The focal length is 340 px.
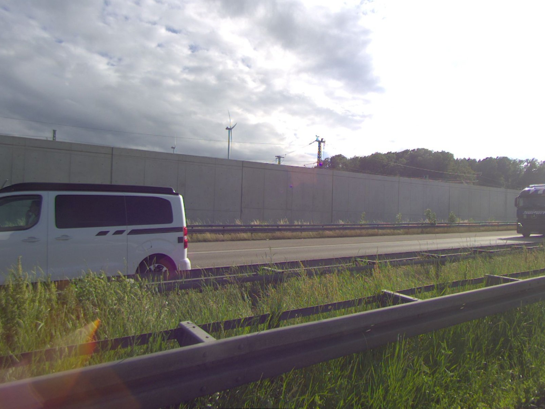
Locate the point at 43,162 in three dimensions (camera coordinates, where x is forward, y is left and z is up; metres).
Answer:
(20.08, 14.08, 2.48)

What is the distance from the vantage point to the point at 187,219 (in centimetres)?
651

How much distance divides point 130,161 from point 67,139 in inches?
157

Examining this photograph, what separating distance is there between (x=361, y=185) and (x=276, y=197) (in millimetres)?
10806

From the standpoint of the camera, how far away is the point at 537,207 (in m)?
26.7

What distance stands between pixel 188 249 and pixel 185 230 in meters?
0.36

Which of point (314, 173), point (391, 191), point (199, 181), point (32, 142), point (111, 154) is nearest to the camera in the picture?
point (32, 142)

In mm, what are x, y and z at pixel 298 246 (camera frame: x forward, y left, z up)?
(15435, -1209, -1842)

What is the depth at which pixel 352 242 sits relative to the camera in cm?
1776

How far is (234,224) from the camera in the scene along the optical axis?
23.2 ft

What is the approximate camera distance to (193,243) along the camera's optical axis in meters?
6.54

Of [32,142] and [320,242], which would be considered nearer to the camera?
[320,242]

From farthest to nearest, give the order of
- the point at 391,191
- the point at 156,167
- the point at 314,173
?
1. the point at 391,191
2. the point at 314,173
3. the point at 156,167

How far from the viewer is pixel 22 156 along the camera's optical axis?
1952 centimetres

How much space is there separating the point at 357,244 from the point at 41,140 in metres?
19.5

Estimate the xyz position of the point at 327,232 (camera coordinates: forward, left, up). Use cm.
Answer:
(2432, -397, -193)

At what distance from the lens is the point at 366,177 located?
3588 cm

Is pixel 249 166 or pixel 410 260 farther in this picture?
pixel 249 166

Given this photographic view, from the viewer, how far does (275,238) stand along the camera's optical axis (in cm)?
2039

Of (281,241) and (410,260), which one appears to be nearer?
(410,260)

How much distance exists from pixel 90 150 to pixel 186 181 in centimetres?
672

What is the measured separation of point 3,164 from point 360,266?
22.1 metres

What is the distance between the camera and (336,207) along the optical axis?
3355cm
